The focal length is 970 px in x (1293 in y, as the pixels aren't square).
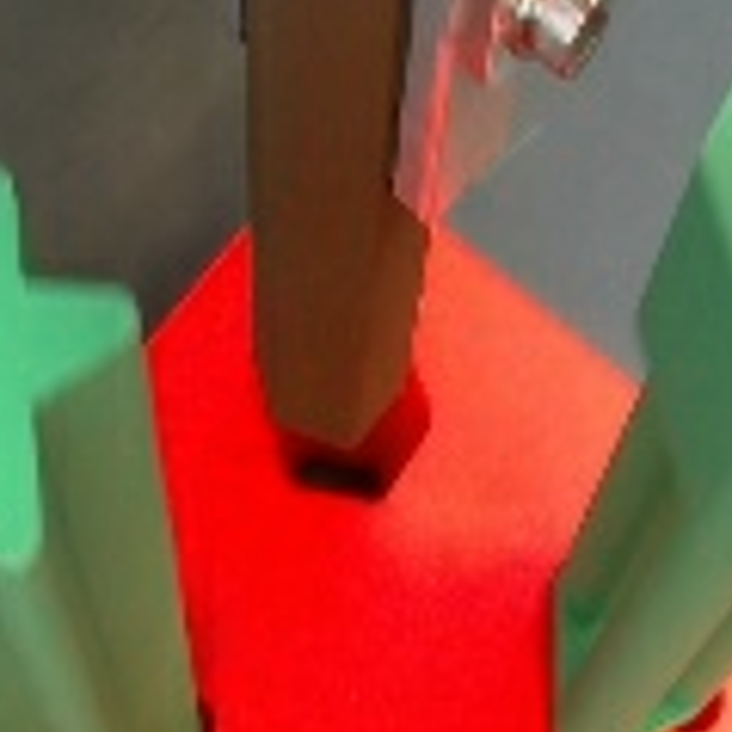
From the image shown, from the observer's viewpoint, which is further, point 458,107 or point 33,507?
point 458,107

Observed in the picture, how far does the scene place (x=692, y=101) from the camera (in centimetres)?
32.3

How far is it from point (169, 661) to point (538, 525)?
0.085 meters

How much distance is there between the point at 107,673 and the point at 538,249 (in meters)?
0.195

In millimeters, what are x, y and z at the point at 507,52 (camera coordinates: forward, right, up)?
(125, 18, 31)

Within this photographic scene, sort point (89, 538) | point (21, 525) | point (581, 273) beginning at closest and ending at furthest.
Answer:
point (21, 525), point (89, 538), point (581, 273)

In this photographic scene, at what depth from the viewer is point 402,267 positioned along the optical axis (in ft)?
0.546

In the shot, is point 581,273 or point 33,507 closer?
point 33,507

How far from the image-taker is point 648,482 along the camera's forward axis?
5.84 inches

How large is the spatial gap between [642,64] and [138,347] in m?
0.270

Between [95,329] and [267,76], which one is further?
[267,76]

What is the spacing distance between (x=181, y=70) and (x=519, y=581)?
0.424ft

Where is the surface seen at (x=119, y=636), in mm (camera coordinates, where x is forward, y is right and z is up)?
(129, -33, -27)

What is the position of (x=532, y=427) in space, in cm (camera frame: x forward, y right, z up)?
(21.0, 3.5, -0.9)

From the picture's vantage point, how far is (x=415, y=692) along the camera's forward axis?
18.5cm

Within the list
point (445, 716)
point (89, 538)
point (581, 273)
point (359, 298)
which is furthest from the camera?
point (581, 273)

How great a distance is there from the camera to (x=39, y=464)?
8.9 centimetres

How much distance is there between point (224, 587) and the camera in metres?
0.190

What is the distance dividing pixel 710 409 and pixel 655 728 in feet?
0.260

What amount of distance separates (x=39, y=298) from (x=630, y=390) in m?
0.151

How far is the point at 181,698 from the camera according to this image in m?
0.158

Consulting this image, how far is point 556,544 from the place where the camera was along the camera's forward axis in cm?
20.0

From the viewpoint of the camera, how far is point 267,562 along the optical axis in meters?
0.192
